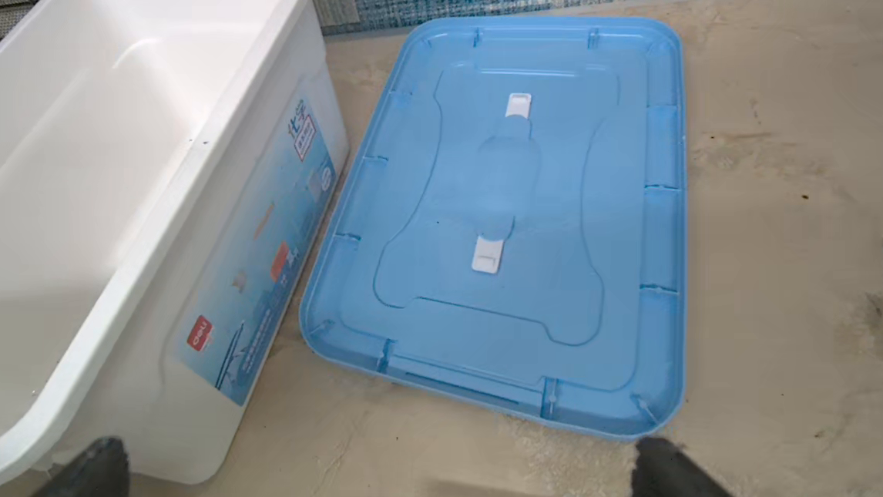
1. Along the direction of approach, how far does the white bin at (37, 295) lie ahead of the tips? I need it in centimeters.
Approximately 25.9 cm.
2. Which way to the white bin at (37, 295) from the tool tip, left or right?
Left.
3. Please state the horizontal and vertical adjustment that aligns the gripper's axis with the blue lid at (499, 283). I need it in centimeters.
Right 8.5 cm, down 13.5 cm.
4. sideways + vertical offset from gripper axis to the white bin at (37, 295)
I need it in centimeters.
Left 25.9 cm, down 16.6 cm.
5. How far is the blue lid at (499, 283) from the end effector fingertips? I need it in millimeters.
Approximately 279 mm.
